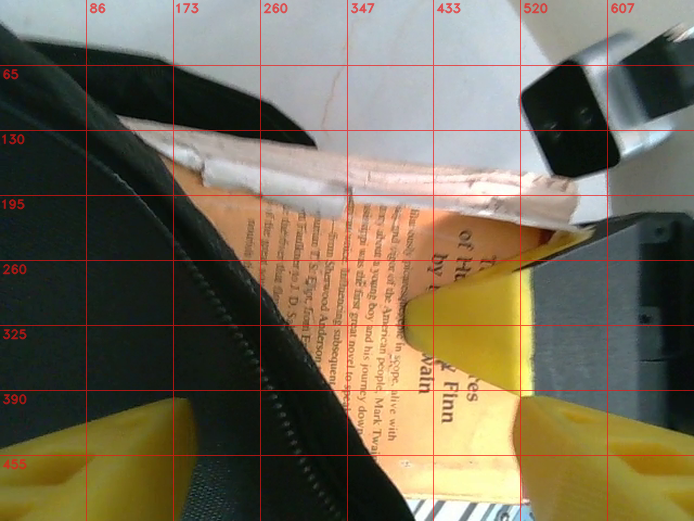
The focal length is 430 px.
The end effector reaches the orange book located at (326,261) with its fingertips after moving 0 inches left, 0 inches up and 2 inches forward.
